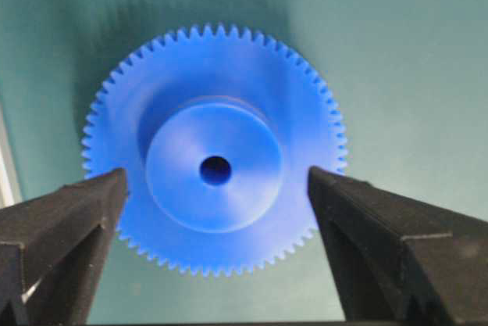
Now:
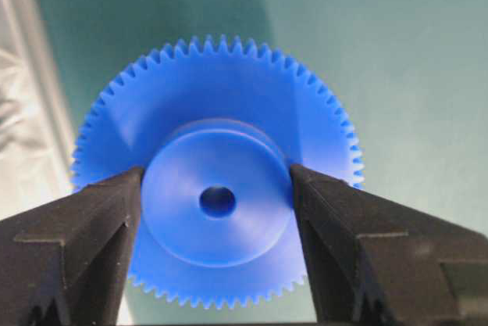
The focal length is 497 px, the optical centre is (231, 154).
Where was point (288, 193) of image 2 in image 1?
moved
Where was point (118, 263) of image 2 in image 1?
on the gripper
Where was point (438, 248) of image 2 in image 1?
on the gripper
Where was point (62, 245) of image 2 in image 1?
on the gripper
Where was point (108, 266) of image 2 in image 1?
on the gripper
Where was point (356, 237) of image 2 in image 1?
on the gripper
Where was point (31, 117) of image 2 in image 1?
out of view
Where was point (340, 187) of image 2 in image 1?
on the gripper
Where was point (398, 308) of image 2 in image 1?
on the gripper
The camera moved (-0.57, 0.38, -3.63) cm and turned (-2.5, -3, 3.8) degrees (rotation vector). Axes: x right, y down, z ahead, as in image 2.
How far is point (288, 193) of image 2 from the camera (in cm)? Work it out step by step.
Same point in image 1: it moved, so can't triangulate
Depth by eye ~ 15.6 cm
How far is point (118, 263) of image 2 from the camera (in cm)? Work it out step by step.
Same point in image 1: it moves with the camera, so can't triangulate
Depth by eye ~ 14.4 cm
